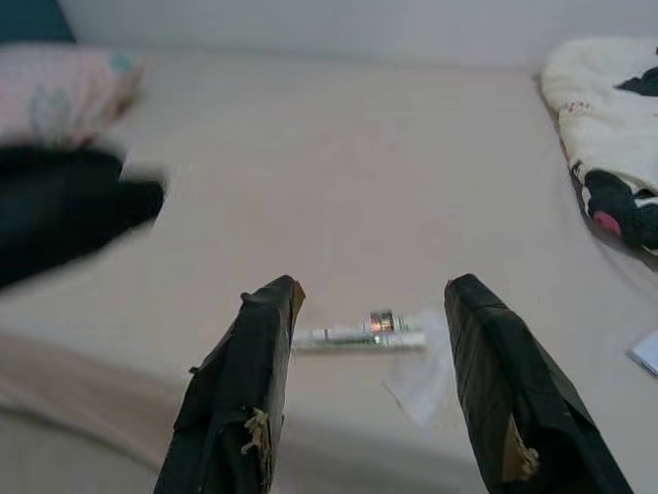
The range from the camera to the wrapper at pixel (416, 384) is 41.8 centimeters.
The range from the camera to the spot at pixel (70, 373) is 51.4 centimeters.
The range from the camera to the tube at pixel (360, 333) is 45.0 centimeters.
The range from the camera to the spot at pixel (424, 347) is 44.3 centimeters.
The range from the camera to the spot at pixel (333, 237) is 58.1 centimeters.
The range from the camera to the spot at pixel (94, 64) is 80.7 centimeters.
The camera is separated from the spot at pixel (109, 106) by 82.4 centimeters.
